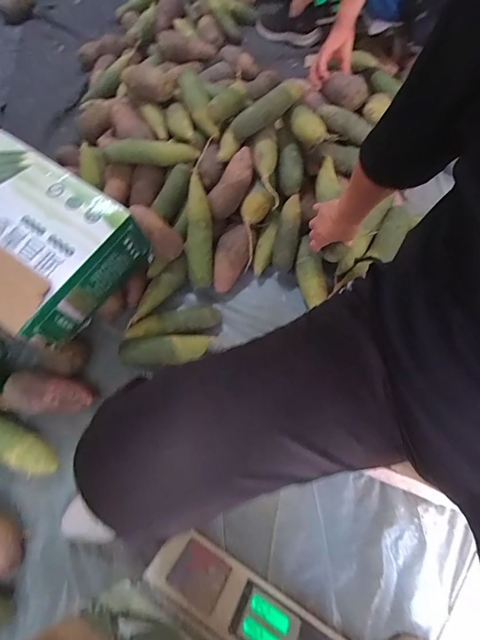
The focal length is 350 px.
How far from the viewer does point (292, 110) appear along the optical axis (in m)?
0.767

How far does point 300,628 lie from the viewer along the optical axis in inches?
21.44

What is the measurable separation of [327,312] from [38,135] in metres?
1.160

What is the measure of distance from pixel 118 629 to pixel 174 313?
18.68 inches

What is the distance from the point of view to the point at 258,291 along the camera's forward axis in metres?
0.796

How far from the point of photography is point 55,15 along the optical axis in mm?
1385

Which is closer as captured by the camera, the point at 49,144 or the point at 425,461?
the point at 425,461

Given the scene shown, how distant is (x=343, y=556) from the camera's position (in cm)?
59.7

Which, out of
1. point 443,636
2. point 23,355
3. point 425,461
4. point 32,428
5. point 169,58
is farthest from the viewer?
point 169,58

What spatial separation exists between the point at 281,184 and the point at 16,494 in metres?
0.799

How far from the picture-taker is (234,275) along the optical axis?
2.550 feet

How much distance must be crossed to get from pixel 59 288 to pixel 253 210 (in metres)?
0.414

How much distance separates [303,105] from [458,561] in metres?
0.903

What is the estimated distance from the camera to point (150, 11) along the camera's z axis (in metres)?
1.191

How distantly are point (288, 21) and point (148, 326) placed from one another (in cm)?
116.2

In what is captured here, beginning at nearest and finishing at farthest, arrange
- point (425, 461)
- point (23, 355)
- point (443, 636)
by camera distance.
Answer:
point (425, 461)
point (443, 636)
point (23, 355)

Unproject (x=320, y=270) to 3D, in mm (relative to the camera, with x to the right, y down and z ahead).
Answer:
(170, -108, 741)

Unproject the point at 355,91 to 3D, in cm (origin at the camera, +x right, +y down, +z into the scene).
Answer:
(25.8, -51.2, 75.0)

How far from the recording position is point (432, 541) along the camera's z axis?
1.940ft

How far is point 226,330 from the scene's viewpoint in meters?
0.749

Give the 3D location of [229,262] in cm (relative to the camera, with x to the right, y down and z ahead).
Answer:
(-2.2, -12.9, 76.1)

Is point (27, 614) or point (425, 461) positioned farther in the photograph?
point (27, 614)

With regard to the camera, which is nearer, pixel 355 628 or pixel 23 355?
pixel 355 628
